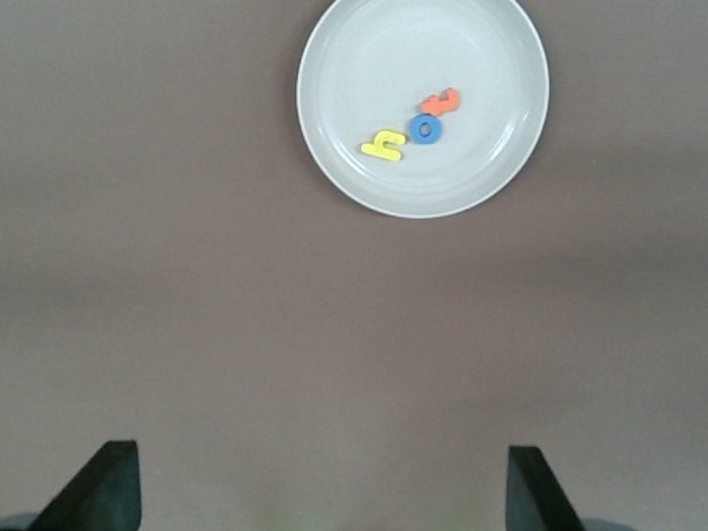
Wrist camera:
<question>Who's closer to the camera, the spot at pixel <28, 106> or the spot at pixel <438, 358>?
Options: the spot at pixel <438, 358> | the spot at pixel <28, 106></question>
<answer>the spot at pixel <28, 106></answer>
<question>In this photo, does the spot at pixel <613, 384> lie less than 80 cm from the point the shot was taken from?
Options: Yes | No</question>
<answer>Yes</answer>
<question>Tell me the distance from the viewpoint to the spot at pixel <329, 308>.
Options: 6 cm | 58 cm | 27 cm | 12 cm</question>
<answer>58 cm</answer>
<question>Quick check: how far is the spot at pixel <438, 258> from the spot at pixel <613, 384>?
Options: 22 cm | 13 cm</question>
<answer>22 cm</answer>
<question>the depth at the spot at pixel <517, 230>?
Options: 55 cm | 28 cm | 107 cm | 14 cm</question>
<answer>55 cm</answer>
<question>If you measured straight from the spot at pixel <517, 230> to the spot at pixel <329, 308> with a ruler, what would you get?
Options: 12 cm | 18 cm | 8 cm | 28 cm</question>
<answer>18 cm</answer>
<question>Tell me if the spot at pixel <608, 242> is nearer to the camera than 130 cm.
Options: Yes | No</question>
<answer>Yes</answer>
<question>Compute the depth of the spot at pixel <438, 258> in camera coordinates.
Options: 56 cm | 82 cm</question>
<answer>56 cm</answer>
